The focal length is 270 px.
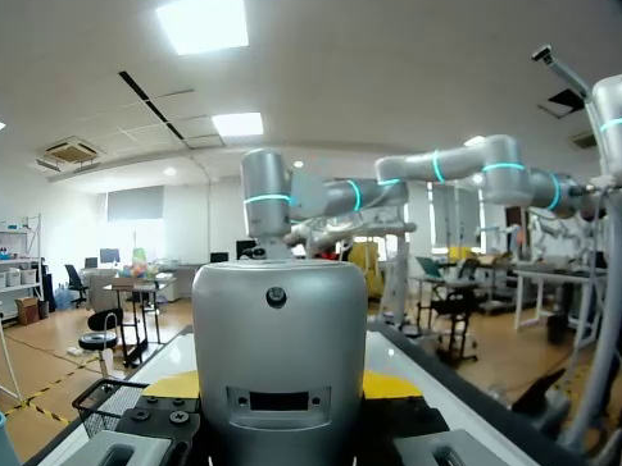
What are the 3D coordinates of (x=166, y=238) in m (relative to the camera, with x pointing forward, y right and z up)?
(4.546, -2.681, -0.068)

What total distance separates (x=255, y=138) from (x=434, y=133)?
2.611 meters

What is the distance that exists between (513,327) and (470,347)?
1.059 m

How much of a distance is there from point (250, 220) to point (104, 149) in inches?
162.14

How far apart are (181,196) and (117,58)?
340.8 cm

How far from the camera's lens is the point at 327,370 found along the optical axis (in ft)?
0.209

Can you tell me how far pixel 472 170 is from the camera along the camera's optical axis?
0.653m

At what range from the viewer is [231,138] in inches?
146.72

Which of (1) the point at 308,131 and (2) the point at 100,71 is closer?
(2) the point at 100,71

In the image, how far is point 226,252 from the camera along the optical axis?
467.8 centimetres

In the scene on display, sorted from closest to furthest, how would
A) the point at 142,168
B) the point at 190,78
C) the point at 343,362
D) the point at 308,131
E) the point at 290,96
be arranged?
the point at 343,362 < the point at 190,78 < the point at 290,96 < the point at 308,131 < the point at 142,168

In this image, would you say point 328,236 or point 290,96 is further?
point 290,96

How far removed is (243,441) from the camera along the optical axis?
57 millimetres

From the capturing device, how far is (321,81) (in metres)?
2.412

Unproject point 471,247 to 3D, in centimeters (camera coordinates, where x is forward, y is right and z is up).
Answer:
(436.5, 294.8, -20.7)

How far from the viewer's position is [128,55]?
1.486 metres

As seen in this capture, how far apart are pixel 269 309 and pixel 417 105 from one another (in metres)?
3.361

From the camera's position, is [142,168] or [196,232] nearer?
[142,168]

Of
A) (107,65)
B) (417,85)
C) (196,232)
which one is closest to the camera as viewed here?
(107,65)

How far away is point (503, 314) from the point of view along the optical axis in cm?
317.5

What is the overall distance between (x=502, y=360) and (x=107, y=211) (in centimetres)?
661.0

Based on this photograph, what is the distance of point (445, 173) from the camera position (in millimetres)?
712

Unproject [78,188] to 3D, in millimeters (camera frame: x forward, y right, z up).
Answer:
(3951, -4619, 1035)
